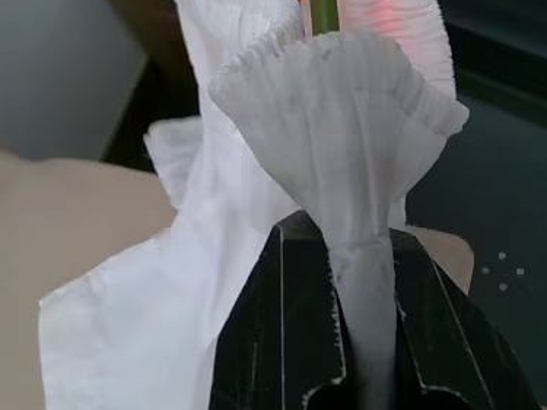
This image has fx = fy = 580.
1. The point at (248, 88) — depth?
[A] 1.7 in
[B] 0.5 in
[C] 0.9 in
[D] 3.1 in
[D]
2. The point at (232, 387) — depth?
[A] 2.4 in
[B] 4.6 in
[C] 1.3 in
[A]
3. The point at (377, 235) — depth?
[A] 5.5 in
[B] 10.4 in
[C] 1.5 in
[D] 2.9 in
[D]
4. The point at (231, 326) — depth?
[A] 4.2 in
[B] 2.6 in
[B]
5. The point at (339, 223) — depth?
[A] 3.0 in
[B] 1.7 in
[A]
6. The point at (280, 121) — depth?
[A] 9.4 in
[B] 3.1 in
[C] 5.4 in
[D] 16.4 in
[B]
